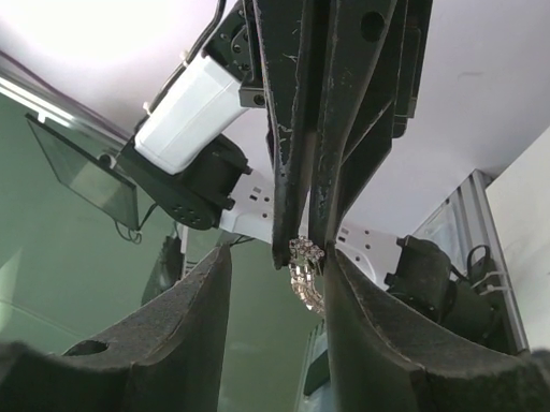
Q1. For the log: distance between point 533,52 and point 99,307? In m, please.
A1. 1.310m

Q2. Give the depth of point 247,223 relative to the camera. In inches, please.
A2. 19.5in

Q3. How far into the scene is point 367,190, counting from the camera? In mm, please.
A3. 839mm

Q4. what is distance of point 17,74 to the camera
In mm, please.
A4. 838mm

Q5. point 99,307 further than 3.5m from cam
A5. no

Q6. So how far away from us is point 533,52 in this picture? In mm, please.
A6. 646mm

